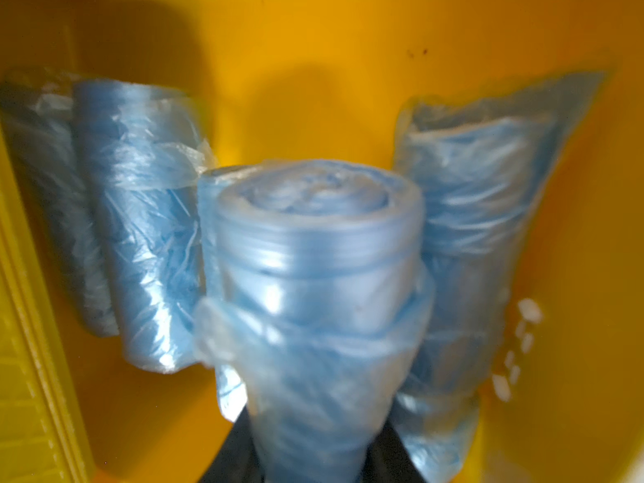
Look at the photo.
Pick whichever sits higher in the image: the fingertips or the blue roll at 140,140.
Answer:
The blue roll at 140,140
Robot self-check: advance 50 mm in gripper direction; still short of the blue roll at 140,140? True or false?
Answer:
False
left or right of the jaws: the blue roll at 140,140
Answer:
Left
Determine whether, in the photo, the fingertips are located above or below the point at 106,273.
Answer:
Below
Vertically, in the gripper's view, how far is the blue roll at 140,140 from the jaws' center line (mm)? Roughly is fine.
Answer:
Up: 73 mm
